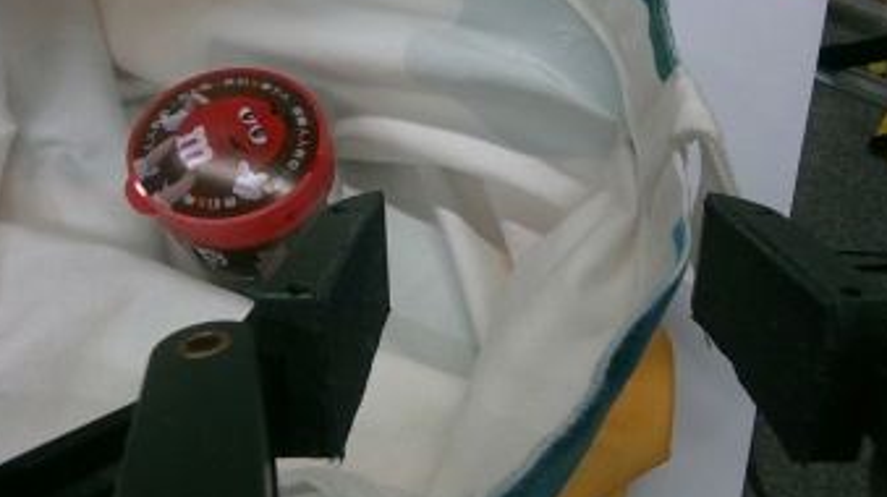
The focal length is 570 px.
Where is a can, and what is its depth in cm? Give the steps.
Location: (231, 163)
Edges: (170, 233), (302, 87)
Apparent span = sqrt((302 - 170)^2 + (233 - 87)^2) = 197 px
True span: about 6.5 cm
Depth = focal length * true span / apparent span = 570 * 6.5 / 197 = 18.8 cm
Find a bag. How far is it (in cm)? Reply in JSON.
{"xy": [451, 1], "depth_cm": 22.2}
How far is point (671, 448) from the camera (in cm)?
21.9
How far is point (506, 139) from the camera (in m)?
0.227
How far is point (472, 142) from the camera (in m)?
0.231
